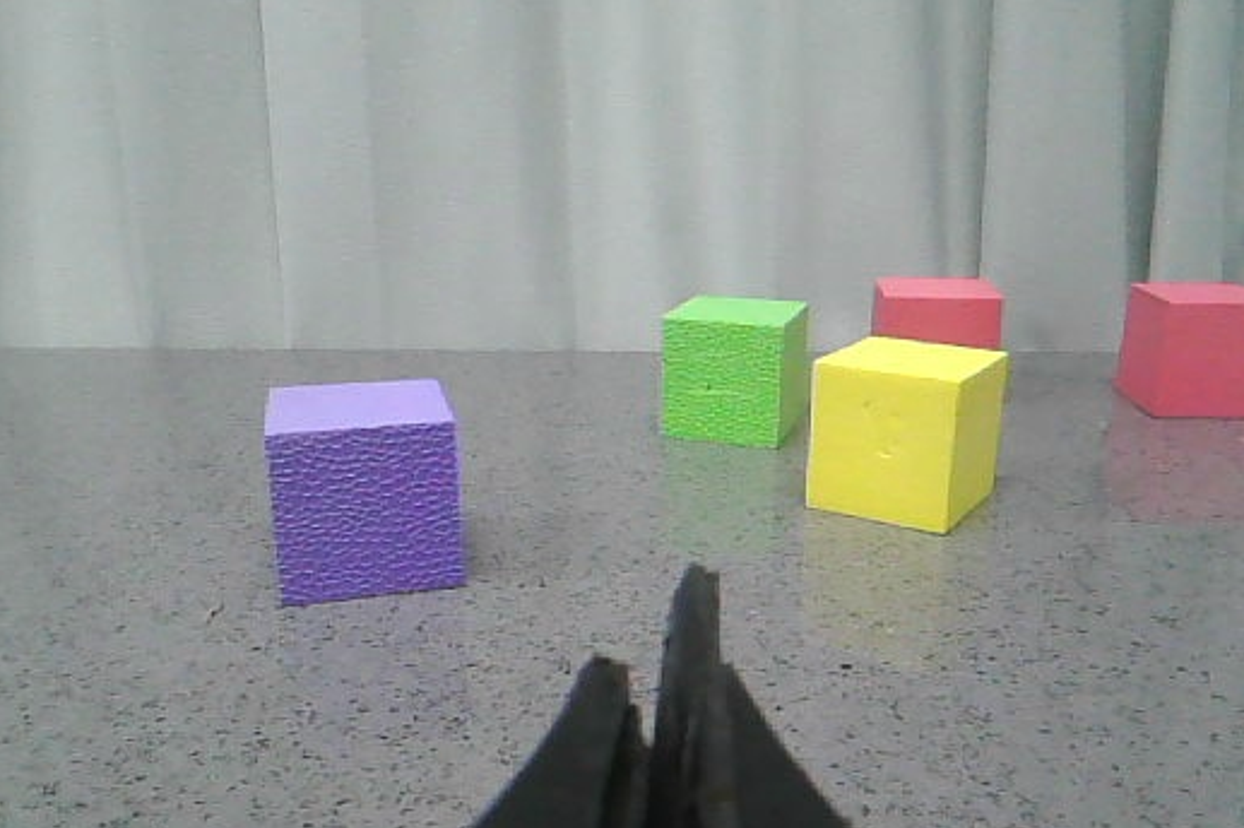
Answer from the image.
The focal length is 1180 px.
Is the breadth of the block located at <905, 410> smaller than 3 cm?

No.

